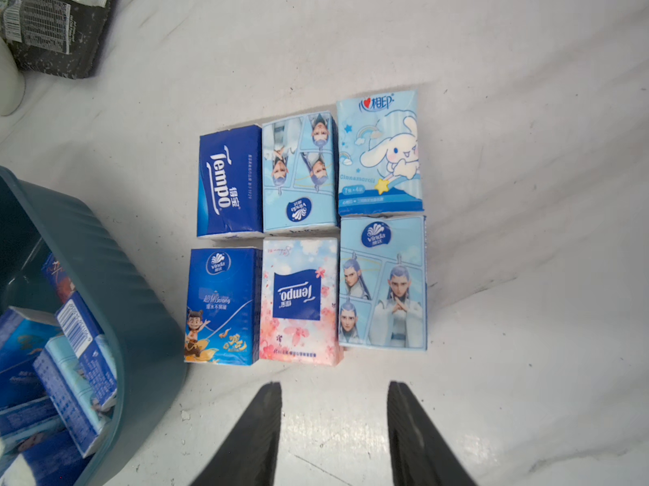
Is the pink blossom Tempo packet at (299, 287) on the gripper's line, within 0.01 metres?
no
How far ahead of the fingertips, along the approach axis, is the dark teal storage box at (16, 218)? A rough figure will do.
0.17 metres
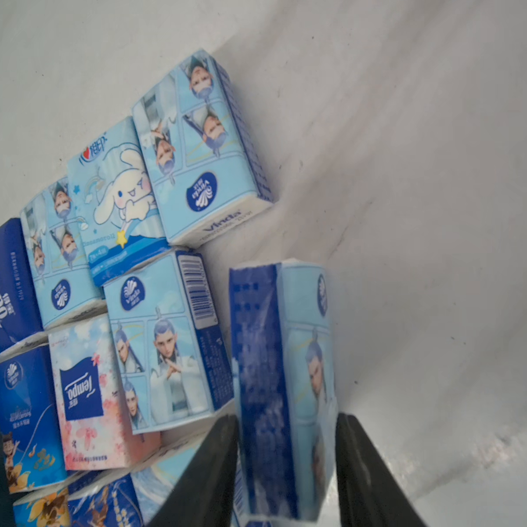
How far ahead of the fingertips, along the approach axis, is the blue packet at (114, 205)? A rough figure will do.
0.09 metres
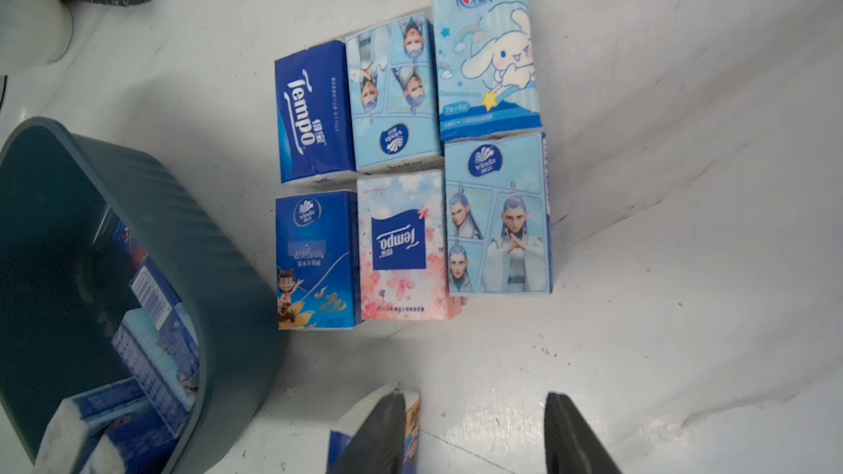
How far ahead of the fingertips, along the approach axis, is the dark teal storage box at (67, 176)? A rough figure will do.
0.18 metres
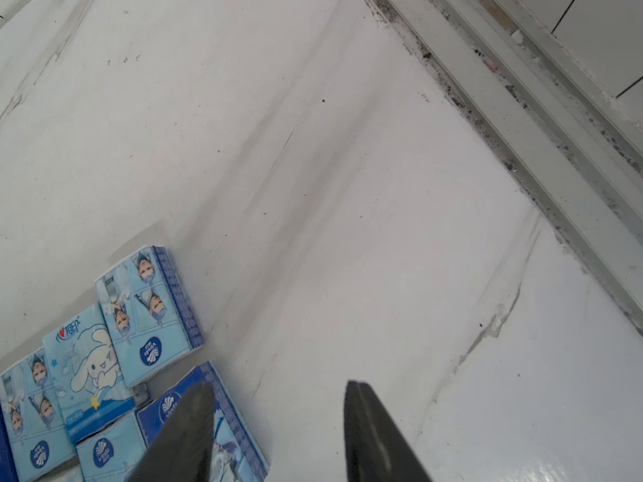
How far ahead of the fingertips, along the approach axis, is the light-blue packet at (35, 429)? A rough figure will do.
0.10 metres
